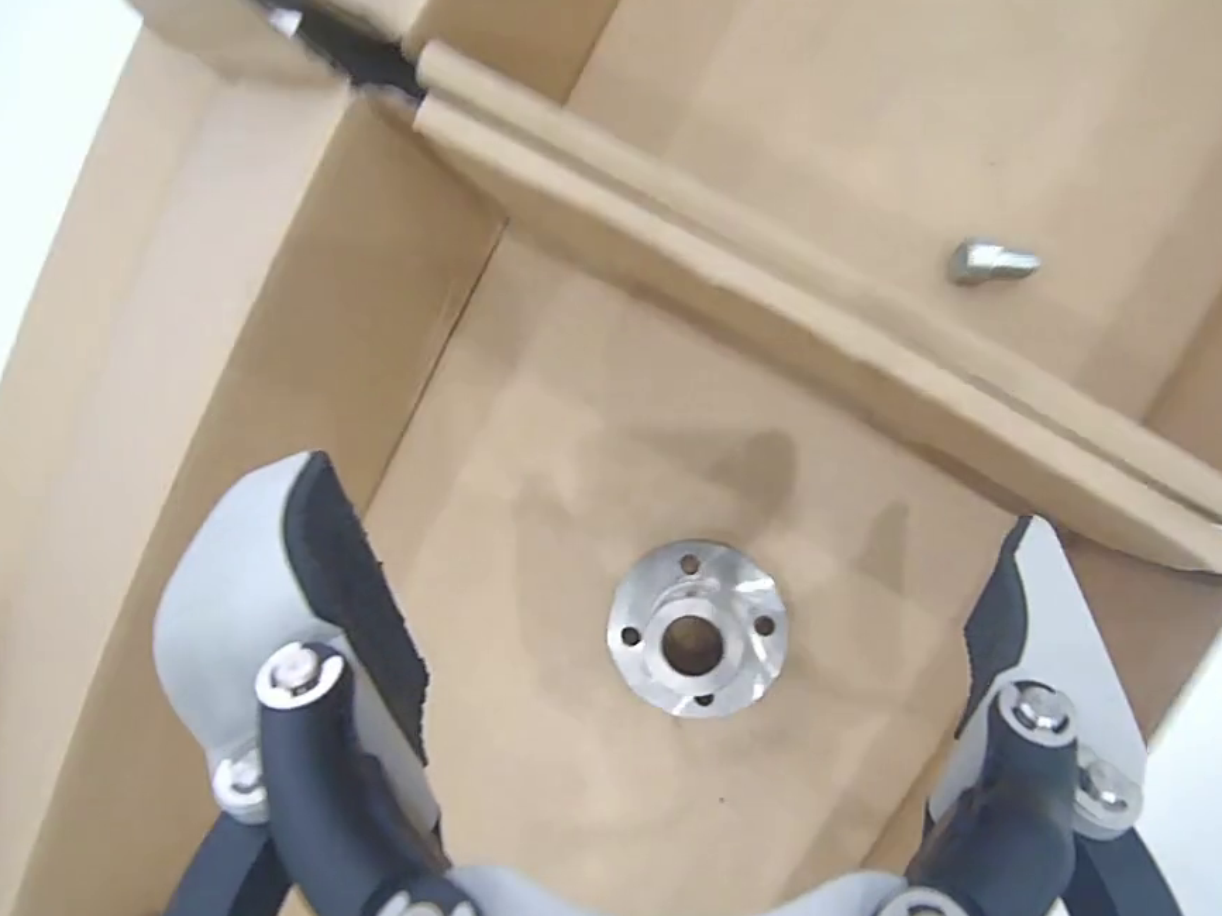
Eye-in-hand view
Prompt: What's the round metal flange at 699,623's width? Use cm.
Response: Close to 5.7 cm.

